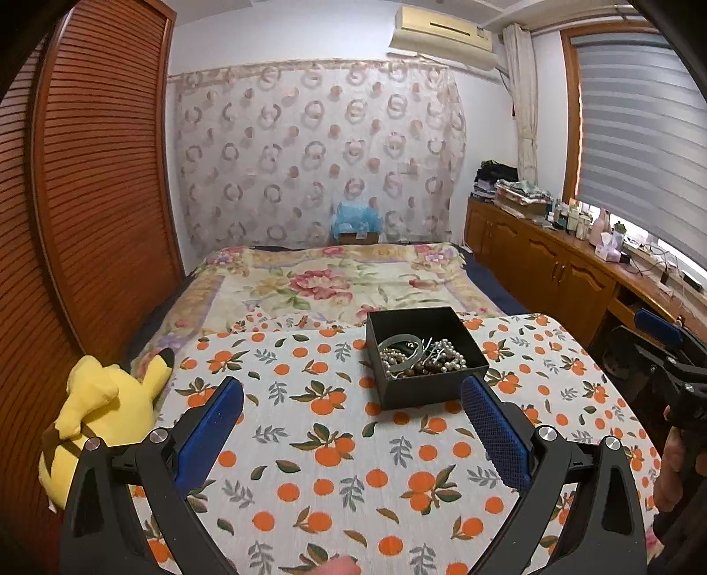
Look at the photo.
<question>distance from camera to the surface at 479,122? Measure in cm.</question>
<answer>In this image, the depth of the surface at 479,122 is roughly 175.3 centimetres.</answer>
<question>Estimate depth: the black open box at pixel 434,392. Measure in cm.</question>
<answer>Seen from the camera, the black open box at pixel 434,392 lies at a depth of 29.2 centimetres.</answer>
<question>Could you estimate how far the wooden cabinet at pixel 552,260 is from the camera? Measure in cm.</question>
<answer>Relative to the camera, the wooden cabinet at pixel 552,260 sits at a depth of 126.6 centimetres.</answer>
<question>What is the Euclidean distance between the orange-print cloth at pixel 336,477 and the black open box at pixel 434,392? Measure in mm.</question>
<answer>The straight-line distance between the orange-print cloth at pixel 336,477 and the black open box at pixel 434,392 is 145 millimetres.</answer>
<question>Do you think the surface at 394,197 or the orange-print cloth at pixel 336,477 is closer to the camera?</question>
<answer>Between the surface at 394,197 and the orange-print cloth at pixel 336,477, the one closer to the camera is the orange-print cloth at pixel 336,477.</answer>
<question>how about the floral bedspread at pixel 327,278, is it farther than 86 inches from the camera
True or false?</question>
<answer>False</answer>
